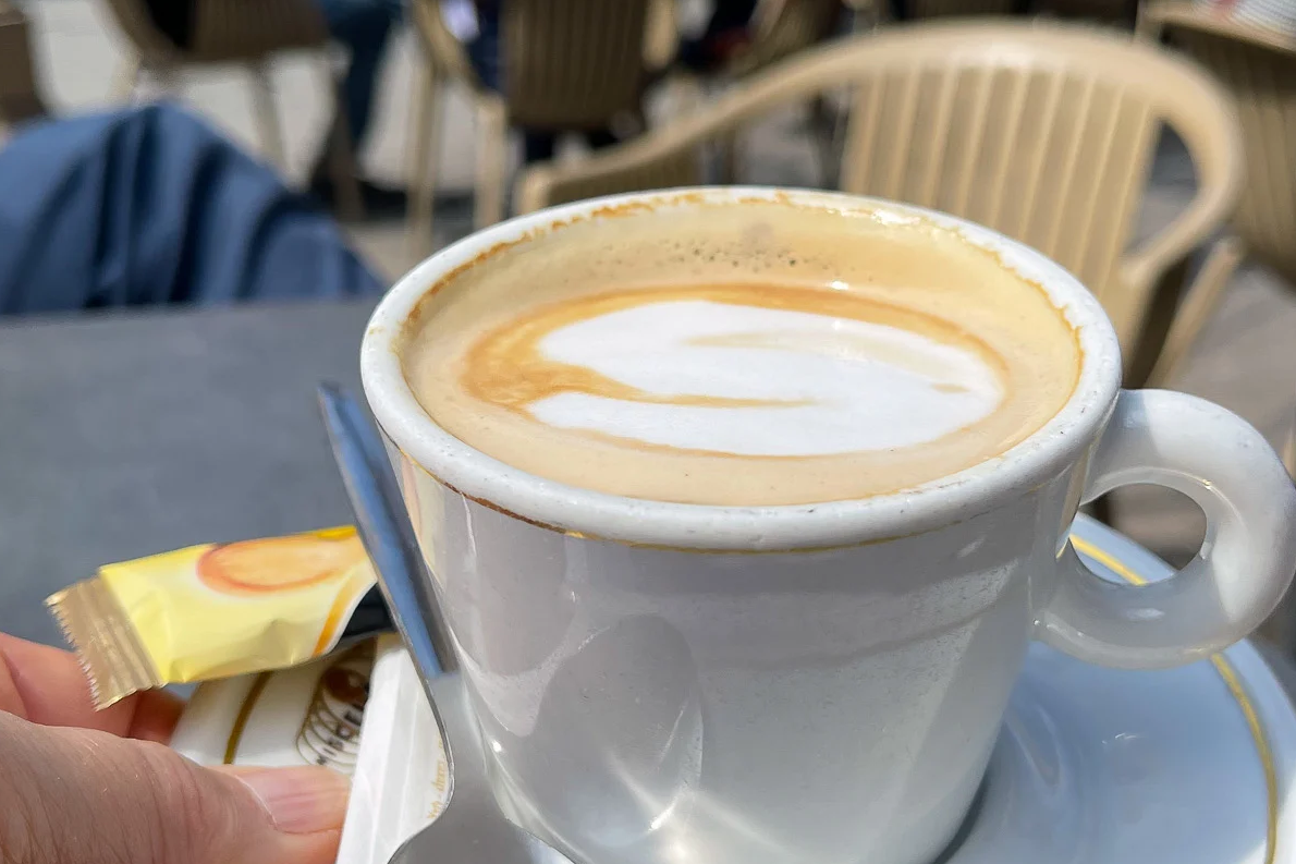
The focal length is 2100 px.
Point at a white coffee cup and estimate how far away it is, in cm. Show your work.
Position in the image: (803, 623)
Edge pixels: (467, 680), (1293, 542)
Apparent span = sqrt((1293 - 467)**2 + (680 - 542)**2) = 837 px
Actual span ~ 10.3 cm
Depth = focal length * actual span / apparent span = 2100 * 10.3 / 837 = 25.8 cm
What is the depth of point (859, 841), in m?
0.265
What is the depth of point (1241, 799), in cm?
28.1
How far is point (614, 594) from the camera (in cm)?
24.4
